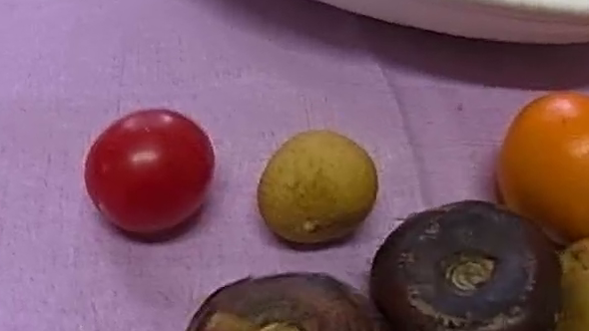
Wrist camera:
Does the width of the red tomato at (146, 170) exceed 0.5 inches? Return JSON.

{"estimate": true}

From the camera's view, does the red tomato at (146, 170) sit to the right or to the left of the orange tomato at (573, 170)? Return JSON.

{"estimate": "left"}

